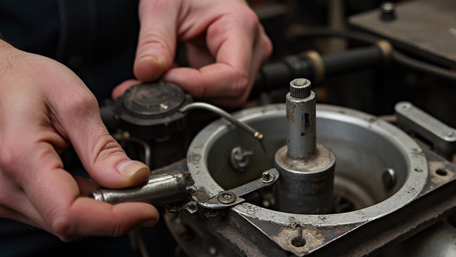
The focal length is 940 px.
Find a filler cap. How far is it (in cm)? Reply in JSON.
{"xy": [152, 109], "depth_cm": 60.2}
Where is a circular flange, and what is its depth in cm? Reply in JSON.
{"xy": [327, 136], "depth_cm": 63.2}
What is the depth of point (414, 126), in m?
0.613
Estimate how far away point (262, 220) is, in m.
0.528
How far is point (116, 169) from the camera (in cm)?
51.7
